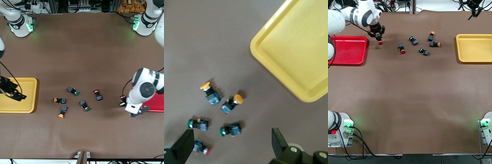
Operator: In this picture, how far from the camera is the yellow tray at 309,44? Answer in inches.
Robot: 14.6 in.
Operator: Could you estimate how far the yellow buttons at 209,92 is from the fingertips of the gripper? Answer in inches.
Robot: 12.2 in.
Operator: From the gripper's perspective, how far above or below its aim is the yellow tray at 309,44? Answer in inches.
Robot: Up by 5.6 in.
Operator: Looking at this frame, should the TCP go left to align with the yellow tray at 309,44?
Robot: No.
